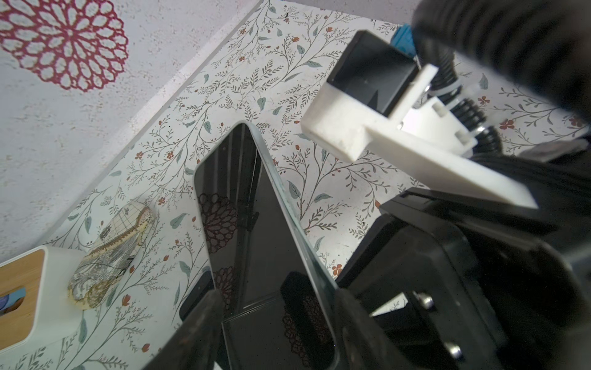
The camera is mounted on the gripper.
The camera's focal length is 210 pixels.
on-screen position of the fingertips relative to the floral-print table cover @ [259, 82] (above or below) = below
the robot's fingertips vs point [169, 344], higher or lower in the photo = higher
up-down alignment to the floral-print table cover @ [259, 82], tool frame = up 6.8 cm
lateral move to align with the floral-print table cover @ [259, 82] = left 4.5 cm
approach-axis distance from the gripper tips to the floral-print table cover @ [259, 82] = 40.9 cm
